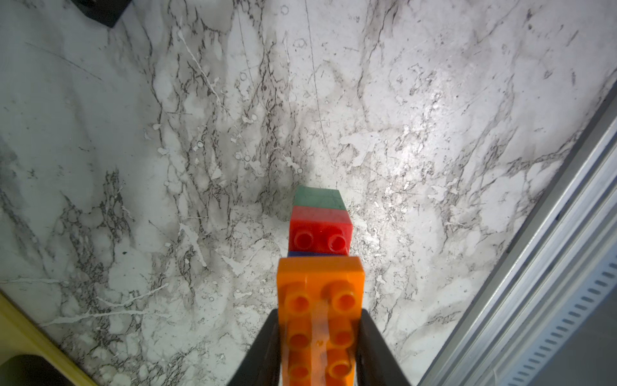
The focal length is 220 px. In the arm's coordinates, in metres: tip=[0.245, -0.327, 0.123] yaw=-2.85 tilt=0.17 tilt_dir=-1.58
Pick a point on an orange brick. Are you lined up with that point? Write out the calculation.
Orange brick: pixel (320, 284)
Where the gripper would land: (315, 318)
Error right in the picture ≈ 0.001 m
Error up in the picture ≈ 0.025 m
Picture right, in the arm's axes = (cos(yaw), sin(yaw)) = (cos(-2.85), sin(-2.85)) = (-0.958, -0.287)
Picture up, in the arm's axes = (-sin(yaw), cos(yaw)) = (0.287, -0.958)
Move = error right * picture right + error up * picture up = 0.001 * (-0.958, -0.287) + 0.025 * (0.287, -0.958) = (0.006, -0.024) m
Goal = tip + move = (0.245, -0.327) + (0.006, -0.024) = (0.251, -0.351) m
Distance to move = sqrt(0.006^2 + (-0.024)^2) = 0.025 m
Lined up (within 0.02 m)? 0.025 >= 0.02, so no
